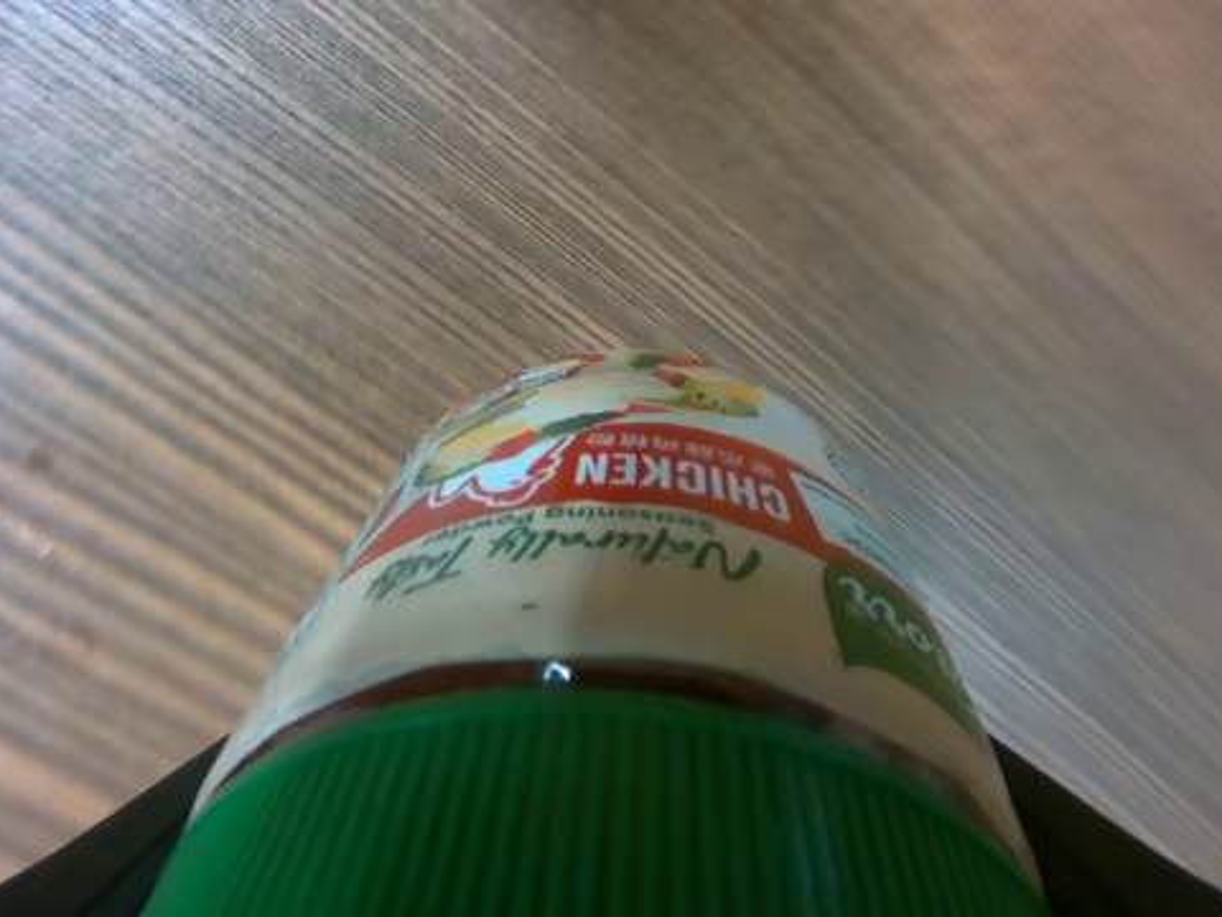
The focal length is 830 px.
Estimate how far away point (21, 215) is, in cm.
14.8
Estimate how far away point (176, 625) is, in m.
0.17
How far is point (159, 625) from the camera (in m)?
0.17
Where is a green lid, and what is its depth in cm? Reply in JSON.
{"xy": [533, 801], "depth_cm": 4.9}
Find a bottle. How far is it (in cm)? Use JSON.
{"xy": [617, 711], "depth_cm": 5.3}
